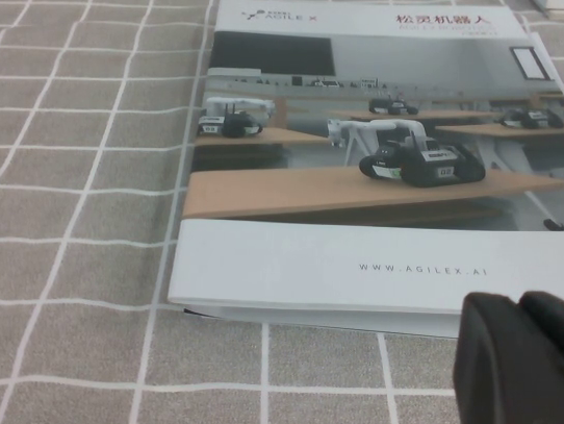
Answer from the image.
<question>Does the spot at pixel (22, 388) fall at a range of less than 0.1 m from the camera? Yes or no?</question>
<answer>No</answer>
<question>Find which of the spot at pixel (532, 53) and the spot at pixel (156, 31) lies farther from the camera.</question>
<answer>The spot at pixel (156, 31)</answer>
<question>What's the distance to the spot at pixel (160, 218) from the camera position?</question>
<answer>0.314 m</answer>
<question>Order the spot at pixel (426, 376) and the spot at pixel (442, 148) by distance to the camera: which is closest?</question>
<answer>The spot at pixel (426, 376)</answer>
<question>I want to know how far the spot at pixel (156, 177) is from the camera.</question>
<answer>0.337 m</answer>
